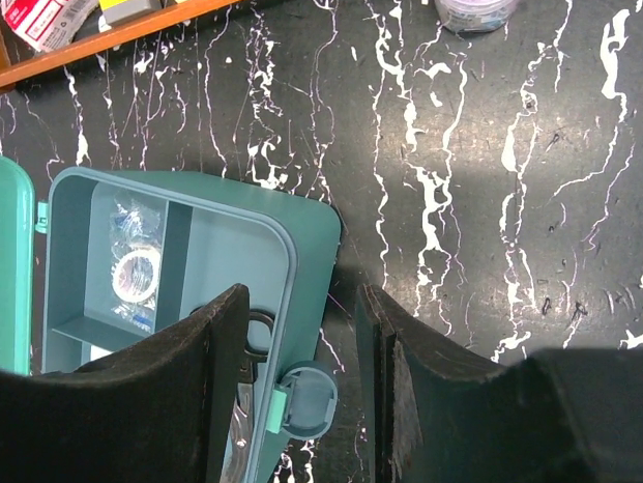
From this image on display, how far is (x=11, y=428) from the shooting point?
3.7 cm

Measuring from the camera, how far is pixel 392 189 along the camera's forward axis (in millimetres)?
309

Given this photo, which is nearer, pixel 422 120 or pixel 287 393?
pixel 287 393

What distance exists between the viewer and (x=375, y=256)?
322mm

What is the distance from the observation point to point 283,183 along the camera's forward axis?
33.2 centimetres

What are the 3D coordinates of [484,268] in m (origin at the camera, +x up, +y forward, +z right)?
(-0.020, 0.301, 0.121)

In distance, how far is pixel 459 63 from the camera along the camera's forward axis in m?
0.282

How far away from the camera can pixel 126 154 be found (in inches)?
14.46

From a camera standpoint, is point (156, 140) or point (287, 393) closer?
point (287, 393)

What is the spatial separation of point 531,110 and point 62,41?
38.4cm

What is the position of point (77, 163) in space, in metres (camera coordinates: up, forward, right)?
(0.074, 0.384, -0.231)

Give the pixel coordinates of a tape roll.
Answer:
(138, 275)

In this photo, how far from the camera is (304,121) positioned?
0.318 m

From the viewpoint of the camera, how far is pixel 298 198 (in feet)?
1.004

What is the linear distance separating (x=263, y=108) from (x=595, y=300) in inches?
11.22

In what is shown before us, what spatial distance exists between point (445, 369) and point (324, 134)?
26.8 centimetres

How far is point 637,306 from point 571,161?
111 millimetres
